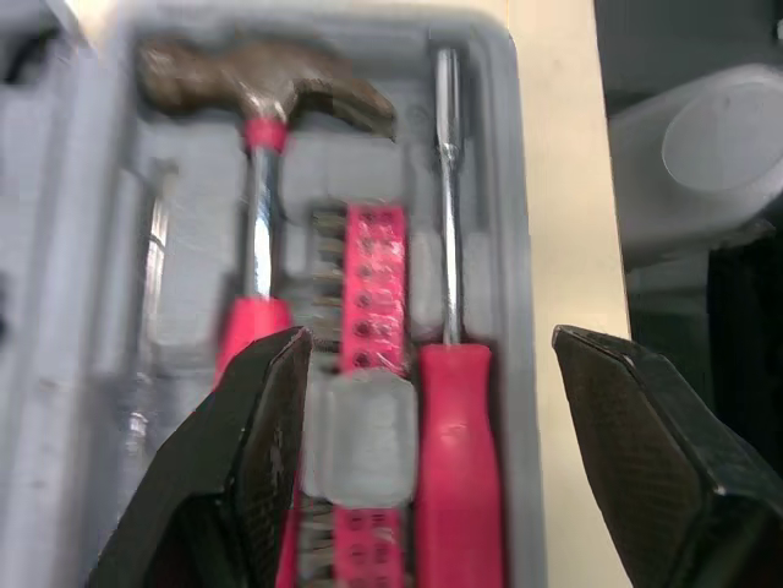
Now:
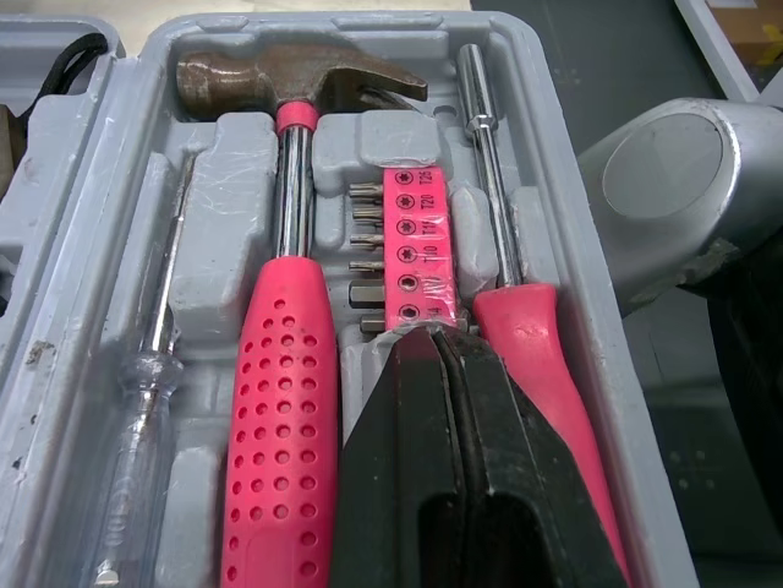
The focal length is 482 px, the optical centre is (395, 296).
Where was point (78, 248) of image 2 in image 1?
[64, 287]
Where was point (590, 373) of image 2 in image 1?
[502, 417]
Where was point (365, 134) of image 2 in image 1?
[332, 165]
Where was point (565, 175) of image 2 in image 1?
[516, 225]
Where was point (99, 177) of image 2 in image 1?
[74, 207]
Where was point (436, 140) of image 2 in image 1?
[399, 176]
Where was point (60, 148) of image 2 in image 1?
[29, 164]
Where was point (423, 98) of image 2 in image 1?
[393, 124]
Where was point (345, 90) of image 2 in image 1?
[316, 100]
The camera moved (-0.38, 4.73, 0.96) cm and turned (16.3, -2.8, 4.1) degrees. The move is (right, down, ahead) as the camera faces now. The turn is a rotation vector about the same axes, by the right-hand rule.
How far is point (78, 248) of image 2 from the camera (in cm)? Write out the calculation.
In image 1: (64, 287)
Lens distortion: small
With the camera's turn undone = (64, 287) rotated by (-16.3, 2.8, -4.1) degrees = (90, 449)
Parallax in y = 449 - 248 = 201 px
Pixels from centre = 449 - 296 = 153 px
Depth = (focal length * move down - pixels from centre * move ahead) / parallax = (482 * 4.73 - 153 * 0.96) / 201 = (2279.86 - 146.88) / 201 = 2132.98 / 201 = 10.6 cm
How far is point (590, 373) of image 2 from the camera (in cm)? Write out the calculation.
In image 1: (502, 417)
Lens distortion: small
With the camera's turn undone = (502, 417) rotated by (-16.3, 2.8, -4.1) degrees = (557, 571)
Parallax in y = 571 - 373 = 198 px
Pixels from centre = 571 - 296 = 275 px
Depth = (focal length * move down - pixels from centre * move ahead) / parallax = (482 * 4.73 - 275 * 0.96) / 198 = (2279.86 - 264) / 198 = 2015.86 / 198 = 10.2 cm
